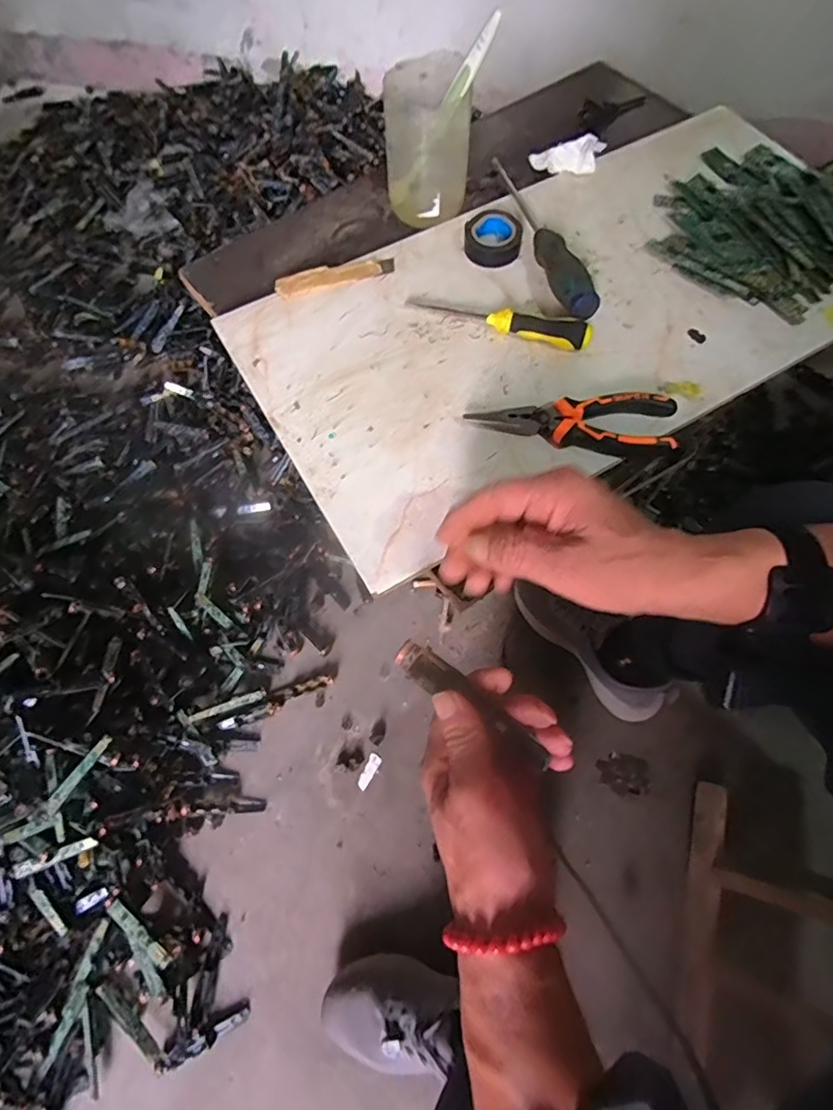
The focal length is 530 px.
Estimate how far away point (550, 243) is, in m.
0.470
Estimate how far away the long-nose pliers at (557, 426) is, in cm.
41.5
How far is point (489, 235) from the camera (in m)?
0.480
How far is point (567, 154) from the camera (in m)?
0.526
